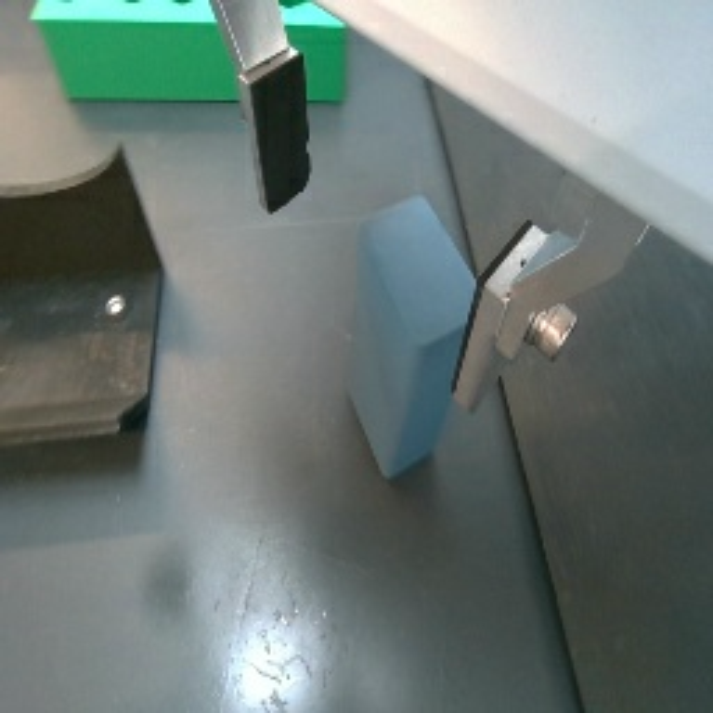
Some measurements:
Camera distance of the point at (x=541, y=480) in inches?
Answer: 8.8 in
Say which is more distant from the camera: the point at (x=611, y=360) or the point at (x=625, y=160).
Answer: the point at (x=611, y=360)
Guess how far the point at (x=313, y=110) is from the lens. Answer in inches.
Answer: 14.3 in
Can you measure the point at (x=263, y=118) to the point at (x=667, y=667) in inches?
Answer: 8.6 in
